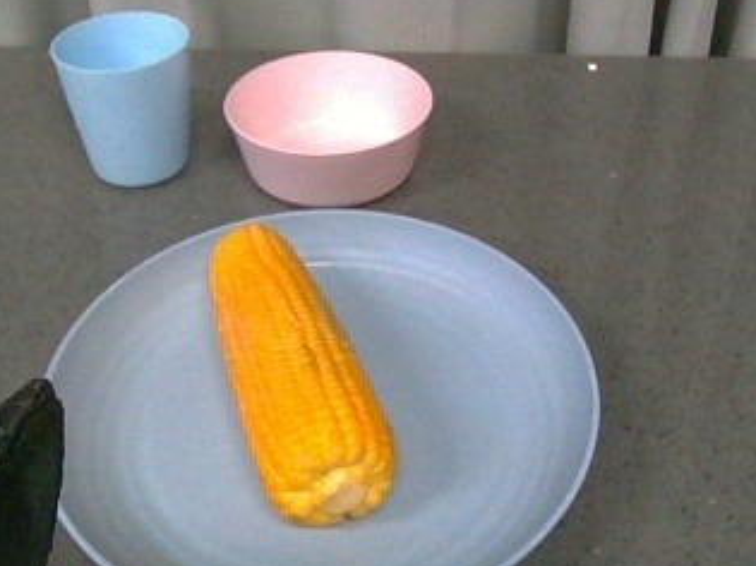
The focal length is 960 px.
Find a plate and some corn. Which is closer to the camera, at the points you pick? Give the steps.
Plate: at (478, 363), depth ≈ 42.7 cm
Corn: at (313, 418), depth ≈ 34.7 cm
Depths: 34.7 < 42.7
Closer to the camera: corn
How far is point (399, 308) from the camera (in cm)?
45.7
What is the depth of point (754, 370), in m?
0.433
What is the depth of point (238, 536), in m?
0.356
